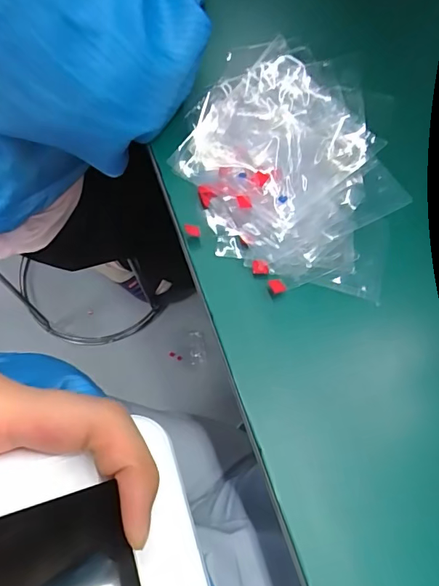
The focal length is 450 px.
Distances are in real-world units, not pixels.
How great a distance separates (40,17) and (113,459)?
0.230m

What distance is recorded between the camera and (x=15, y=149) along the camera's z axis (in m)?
0.445

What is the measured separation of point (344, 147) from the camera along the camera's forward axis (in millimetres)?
286

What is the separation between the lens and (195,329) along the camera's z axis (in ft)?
3.500

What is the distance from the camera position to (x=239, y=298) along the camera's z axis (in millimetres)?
285

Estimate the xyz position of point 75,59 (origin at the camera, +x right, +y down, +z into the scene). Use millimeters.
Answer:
(-81, -131, 252)

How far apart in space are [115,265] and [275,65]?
693mm

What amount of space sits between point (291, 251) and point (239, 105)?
0.364 feet

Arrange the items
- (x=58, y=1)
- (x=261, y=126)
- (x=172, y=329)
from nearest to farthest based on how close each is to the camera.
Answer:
(x=58, y=1), (x=261, y=126), (x=172, y=329)

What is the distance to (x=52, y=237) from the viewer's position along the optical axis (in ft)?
1.775

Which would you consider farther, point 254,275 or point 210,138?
point 210,138

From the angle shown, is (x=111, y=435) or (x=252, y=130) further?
(x=252, y=130)

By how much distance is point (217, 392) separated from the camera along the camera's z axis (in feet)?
3.358

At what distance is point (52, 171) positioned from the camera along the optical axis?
487 mm

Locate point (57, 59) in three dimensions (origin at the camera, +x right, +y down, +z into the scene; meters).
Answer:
(-0.090, -0.130, 0.250)

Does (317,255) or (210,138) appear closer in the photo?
(317,255)

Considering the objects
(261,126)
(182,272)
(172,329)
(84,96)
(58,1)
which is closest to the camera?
(58,1)

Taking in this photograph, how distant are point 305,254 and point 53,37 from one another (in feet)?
0.610

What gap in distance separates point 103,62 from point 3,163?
245 mm

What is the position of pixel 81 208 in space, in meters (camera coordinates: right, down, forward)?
(-0.168, -0.103, 0.546)

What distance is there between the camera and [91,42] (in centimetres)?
24.7

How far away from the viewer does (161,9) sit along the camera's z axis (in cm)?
27.4

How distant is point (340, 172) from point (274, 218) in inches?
2.00
